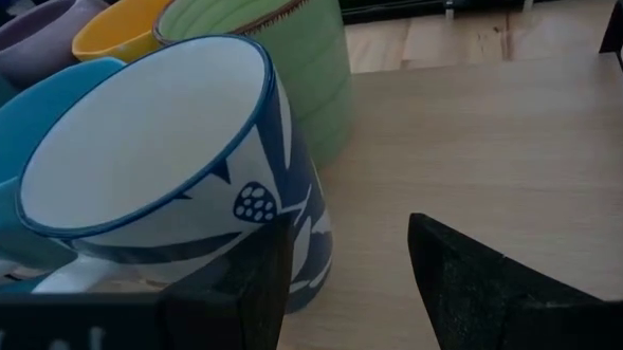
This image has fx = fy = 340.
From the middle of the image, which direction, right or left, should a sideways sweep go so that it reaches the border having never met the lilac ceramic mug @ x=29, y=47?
right
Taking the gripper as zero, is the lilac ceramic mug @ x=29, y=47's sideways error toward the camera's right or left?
left
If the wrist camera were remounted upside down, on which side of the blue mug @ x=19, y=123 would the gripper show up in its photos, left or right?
left
